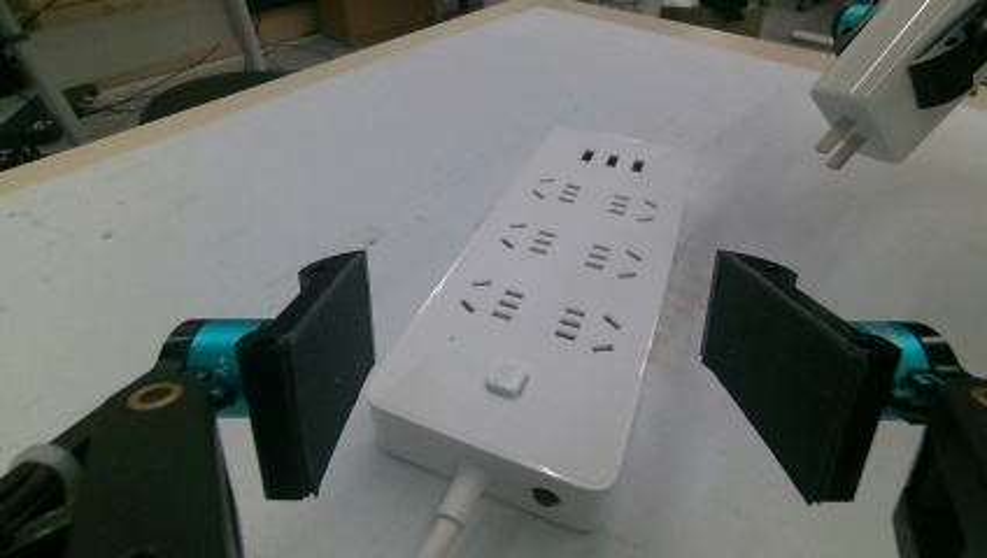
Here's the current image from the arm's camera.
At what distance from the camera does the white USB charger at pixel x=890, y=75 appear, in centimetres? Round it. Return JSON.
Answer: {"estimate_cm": 18}
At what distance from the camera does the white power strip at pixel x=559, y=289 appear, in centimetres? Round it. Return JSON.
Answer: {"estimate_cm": 21}
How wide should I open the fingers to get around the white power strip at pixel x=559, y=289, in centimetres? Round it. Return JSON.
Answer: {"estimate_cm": 9}
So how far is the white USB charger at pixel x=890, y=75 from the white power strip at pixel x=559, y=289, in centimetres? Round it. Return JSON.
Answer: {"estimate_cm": 14}
